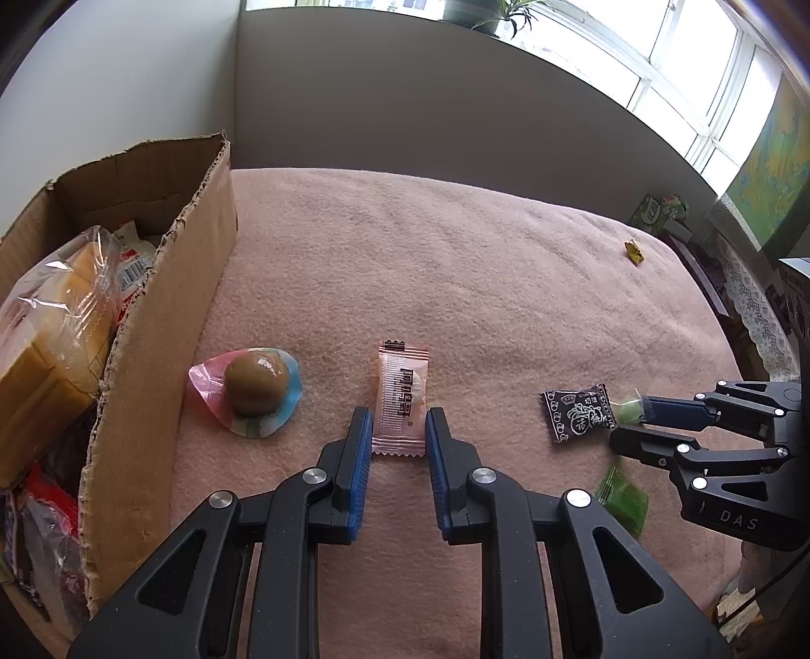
distance camera the cardboard box at pixel [172, 186]
[m] -> 0.128 metres
Looking at this picture, how long is the small pink packet at pixel [400, 412], in m? -> 0.048 metres
From this photo, how wide is the small pink packet at pixel [400, 412], in m? -> 0.020 metres
